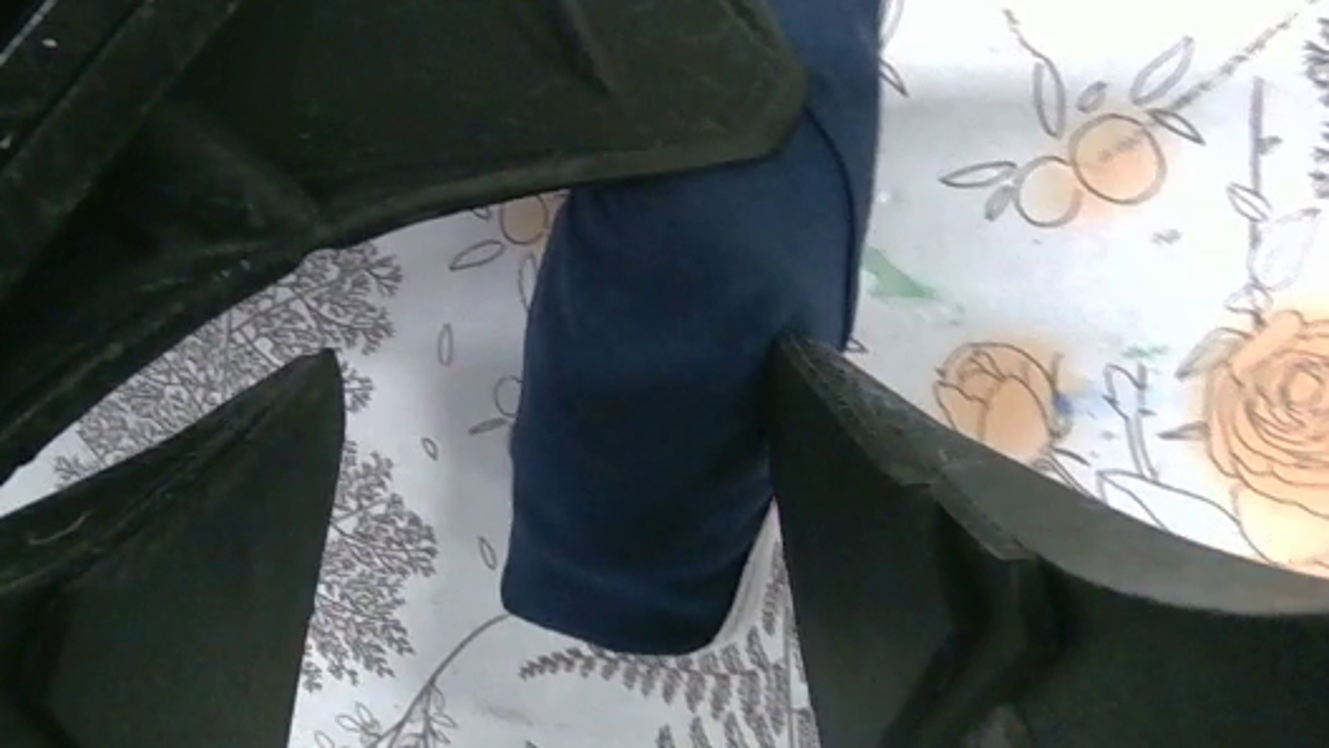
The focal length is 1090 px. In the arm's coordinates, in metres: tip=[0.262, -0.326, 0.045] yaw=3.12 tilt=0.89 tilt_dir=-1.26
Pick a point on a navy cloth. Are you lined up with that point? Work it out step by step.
Navy cloth: pixel (700, 263)
Spot straight below the gripper: (553, 366)
Error right in the picture: about 0.022 m
Error up in the picture: about 0.015 m
Picture right, in the arm's axes = (cos(yaw), sin(yaw)) = (cos(3.12), sin(3.12)) = (-1.000, 0.022)
Picture up, in the arm's axes = (-sin(yaw), cos(yaw)) = (-0.022, -1.000)
Move = error right * picture right + error up * picture up = 0.022 * (-1.000, 0.022) + 0.015 * (-0.022, -1.000) = (-0.022, -0.015) m
Target = tip + move = (0.262, -0.326) + (-0.022, -0.015) = (0.240, -0.341) m
Distance to move = sqrt((-0.022)^2 + (-0.015)^2) = 0.027 m
Lined up (within 0.02 m)? 0.027 >= 0.02, so no
